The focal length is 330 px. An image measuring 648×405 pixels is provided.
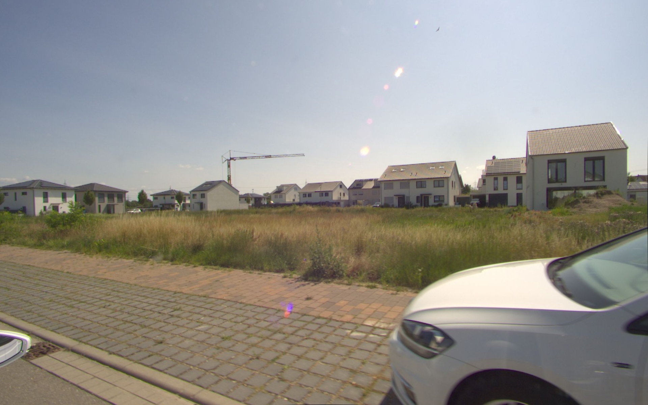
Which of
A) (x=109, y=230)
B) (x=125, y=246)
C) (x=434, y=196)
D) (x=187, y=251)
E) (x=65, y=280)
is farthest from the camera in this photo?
(x=434, y=196)

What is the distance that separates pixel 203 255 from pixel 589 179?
42.5 m

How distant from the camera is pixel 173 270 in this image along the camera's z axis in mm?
7462

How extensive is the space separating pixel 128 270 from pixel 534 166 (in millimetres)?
39314

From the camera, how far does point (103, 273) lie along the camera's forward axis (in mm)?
7243

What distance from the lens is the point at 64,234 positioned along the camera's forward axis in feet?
42.2

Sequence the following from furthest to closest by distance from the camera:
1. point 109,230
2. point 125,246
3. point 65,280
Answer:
1. point 109,230
2. point 125,246
3. point 65,280

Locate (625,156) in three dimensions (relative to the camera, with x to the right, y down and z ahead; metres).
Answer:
(28.98, -4.85, 31.93)

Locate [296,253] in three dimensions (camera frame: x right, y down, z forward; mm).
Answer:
(-635, 987, 7535)

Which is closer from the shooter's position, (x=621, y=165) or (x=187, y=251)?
(x=187, y=251)

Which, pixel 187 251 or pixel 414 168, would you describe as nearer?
pixel 187 251

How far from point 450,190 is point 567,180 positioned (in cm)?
3000

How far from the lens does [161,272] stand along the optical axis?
7203 millimetres

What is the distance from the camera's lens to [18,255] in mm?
9986

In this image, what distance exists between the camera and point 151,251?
9241 mm

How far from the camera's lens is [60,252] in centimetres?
1038

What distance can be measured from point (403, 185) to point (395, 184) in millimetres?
1807

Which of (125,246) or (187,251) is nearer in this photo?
(187,251)

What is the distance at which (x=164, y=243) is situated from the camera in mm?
9558

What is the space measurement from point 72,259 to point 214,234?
379 cm

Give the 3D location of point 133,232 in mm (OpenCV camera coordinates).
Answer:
(-6142, 721, 10679)

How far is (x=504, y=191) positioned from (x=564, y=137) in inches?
891

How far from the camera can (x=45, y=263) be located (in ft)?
28.5
